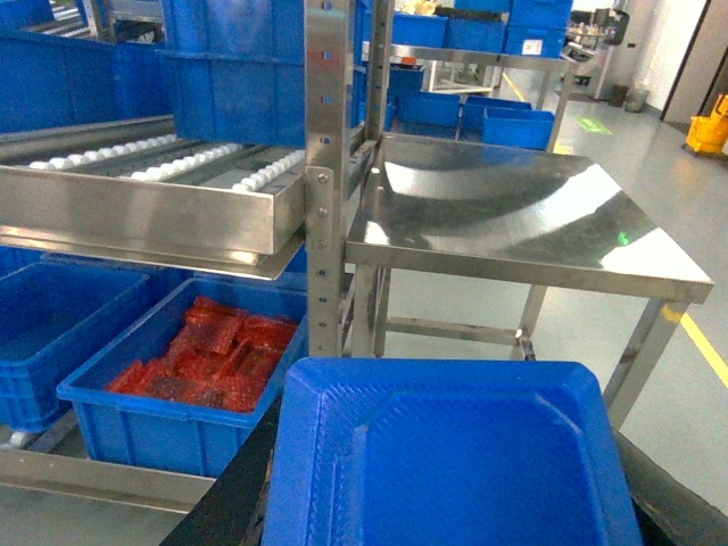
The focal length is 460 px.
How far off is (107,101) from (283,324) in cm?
61.0

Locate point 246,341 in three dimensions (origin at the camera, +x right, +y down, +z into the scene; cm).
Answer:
(-29.7, 13.3, 106.5)

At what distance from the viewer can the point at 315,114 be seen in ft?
1.832

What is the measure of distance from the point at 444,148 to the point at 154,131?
2.239 ft

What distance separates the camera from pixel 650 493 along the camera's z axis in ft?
0.206

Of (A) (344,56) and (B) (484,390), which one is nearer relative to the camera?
(B) (484,390)

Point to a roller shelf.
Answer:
(148, 193)

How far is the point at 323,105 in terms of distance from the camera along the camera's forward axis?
555 mm

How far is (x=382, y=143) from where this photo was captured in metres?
1.172

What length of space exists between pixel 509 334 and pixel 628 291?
0.838m

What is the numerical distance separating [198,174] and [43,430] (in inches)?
22.75

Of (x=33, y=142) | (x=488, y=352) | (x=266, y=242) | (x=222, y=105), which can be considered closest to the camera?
(x=266, y=242)

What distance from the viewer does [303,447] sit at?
0.204 feet

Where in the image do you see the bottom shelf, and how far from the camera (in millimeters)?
[91, 477], 816 millimeters

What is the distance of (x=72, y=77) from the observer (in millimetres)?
852

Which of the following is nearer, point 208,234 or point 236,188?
point 208,234

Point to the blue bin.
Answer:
(57, 330)

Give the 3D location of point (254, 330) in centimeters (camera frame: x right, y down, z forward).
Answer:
(-28.5, 11.0, 109.1)

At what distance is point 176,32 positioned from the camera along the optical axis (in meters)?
0.882

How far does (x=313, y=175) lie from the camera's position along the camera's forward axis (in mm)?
601
